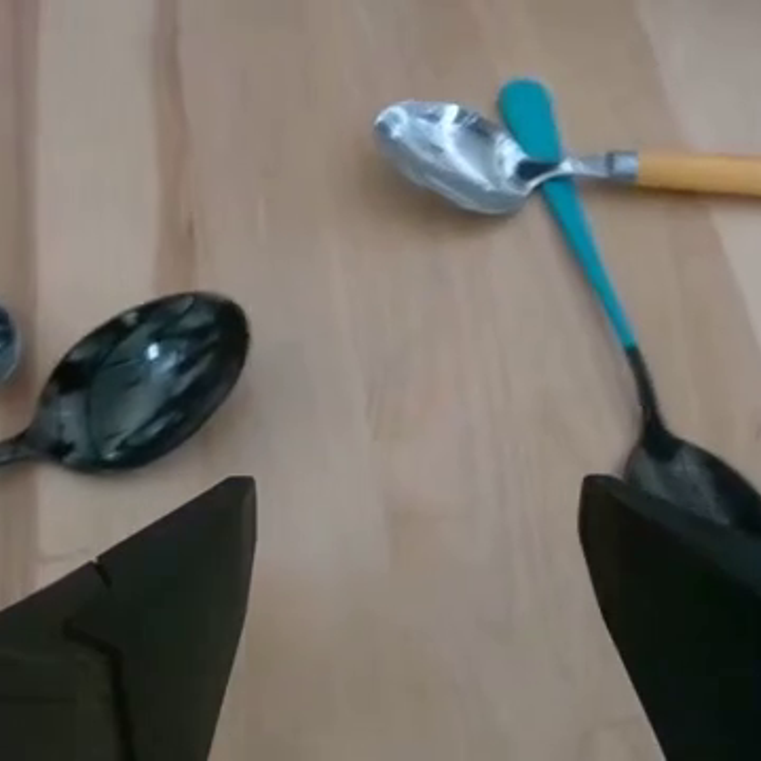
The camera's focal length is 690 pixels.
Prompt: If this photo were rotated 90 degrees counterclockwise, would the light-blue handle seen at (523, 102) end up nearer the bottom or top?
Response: top

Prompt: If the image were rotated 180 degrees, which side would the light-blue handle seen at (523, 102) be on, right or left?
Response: left

